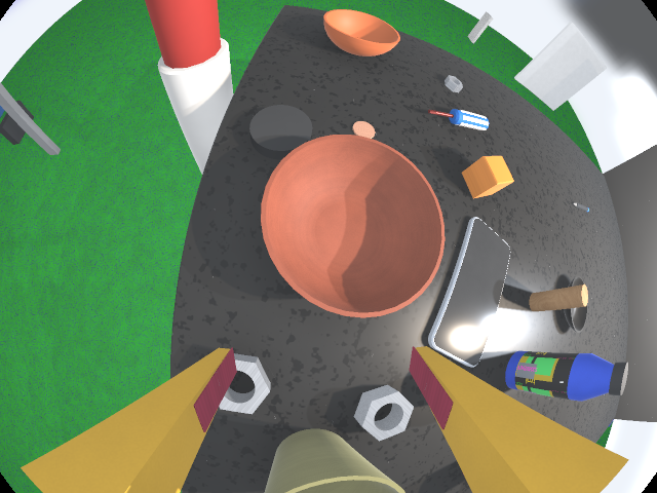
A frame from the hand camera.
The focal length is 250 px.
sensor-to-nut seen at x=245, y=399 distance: 14 cm
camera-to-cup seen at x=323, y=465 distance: 10 cm
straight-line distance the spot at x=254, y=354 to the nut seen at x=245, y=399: 3 cm
